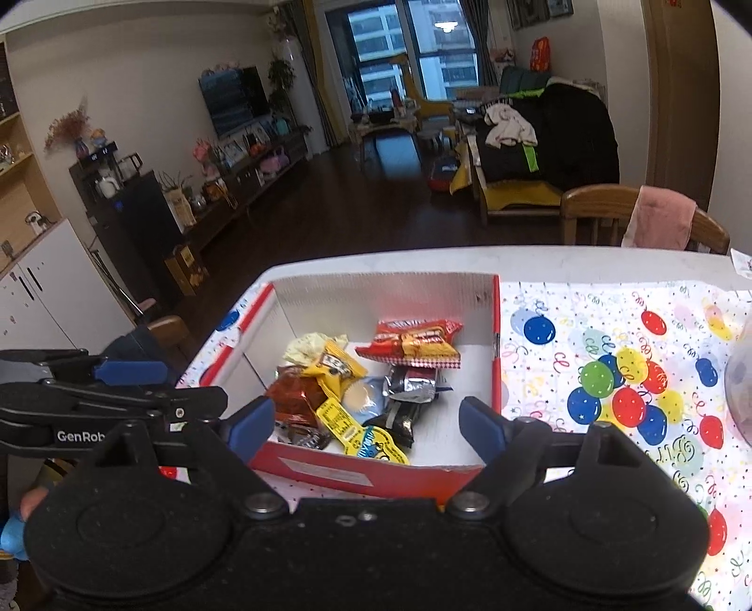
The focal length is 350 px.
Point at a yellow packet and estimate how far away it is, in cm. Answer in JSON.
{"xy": [336, 364], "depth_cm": 38.0}
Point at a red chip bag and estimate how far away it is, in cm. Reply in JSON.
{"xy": [411, 342], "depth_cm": 32.1}
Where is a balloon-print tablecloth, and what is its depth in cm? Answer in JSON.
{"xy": [611, 376], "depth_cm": 33.2}
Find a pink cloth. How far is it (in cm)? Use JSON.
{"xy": [658, 221], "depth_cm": 56.4}
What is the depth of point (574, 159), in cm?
145.3
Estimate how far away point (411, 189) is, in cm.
267.7
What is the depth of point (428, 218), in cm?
222.8
